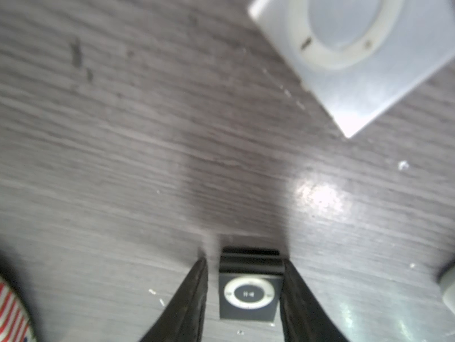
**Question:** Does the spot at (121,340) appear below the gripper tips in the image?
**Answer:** yes

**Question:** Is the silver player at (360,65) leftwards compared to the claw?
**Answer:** no

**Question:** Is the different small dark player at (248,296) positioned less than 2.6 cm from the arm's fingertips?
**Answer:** yes

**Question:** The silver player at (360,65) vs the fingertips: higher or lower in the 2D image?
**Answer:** higher

